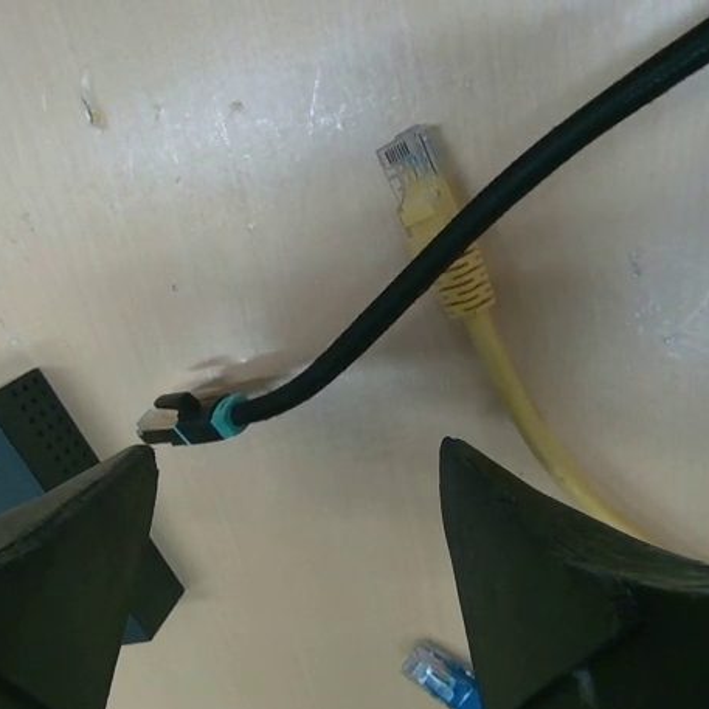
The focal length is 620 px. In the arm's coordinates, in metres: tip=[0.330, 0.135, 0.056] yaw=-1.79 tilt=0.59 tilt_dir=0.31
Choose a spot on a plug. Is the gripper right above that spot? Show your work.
Plug: at (183, 419)
Going straight down, the gripper lands at: (334, 405)
Offset right in the picture ~ -0.041 m
Offset up in the picture ~ -0.004 m
Picture right, in the arm's axes = (cos(yaw), sin(yaw)) = (cos(-1.79), sin(-1.79)) = (-0.217, -0.976)
Picture up, in the arm's axes = (-sin(yaw), cos(yaw)) = (0.976, -0.217)
Move = offset right * picture right + offset up * picture up = -0.041 * (-0.217, -0.976) + (-0.004) * (0.976, -0.217) = (0.005, 0.041) m
New position = tip + move = (0.330, 0.135) + (0.005, 0.041) = (0.335, 0.176) m
Length of the move = sqrt(0.005**2 + 0.041**2) = 0.041 m
Lined up (within 0.02 m)? 0.041 >= 0.02, so no
